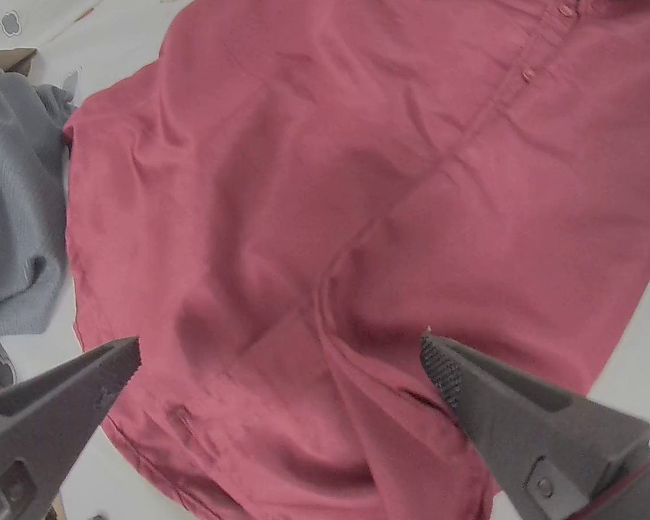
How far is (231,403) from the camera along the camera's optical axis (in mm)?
121

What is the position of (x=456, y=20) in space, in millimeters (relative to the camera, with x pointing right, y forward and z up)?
(95, 153, 151)

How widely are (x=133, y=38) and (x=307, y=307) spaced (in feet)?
0.889

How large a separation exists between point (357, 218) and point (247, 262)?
0.054m

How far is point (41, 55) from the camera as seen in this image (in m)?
0.205

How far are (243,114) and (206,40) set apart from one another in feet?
0.258

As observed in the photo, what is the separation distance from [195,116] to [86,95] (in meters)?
0.138

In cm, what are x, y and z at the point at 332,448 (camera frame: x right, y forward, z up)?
(0.5, 11.8, -7.8)

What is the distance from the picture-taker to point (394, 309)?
0.125 meters

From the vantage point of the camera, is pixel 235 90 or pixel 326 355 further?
pixel 235 90

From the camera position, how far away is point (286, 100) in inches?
5.79

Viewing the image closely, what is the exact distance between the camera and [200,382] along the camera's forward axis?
0.123 m

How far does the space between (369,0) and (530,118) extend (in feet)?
0.430

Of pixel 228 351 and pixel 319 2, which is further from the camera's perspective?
pixel 319 2

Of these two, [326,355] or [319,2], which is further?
[319,2]

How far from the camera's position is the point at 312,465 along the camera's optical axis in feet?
0.384

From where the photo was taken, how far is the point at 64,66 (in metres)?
0.191

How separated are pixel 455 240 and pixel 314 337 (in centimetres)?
7.3

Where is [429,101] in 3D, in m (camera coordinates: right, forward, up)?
(0.059, 0.145, 0.082)

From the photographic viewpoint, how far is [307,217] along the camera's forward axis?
136 mm

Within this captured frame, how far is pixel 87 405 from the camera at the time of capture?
6.2 cm
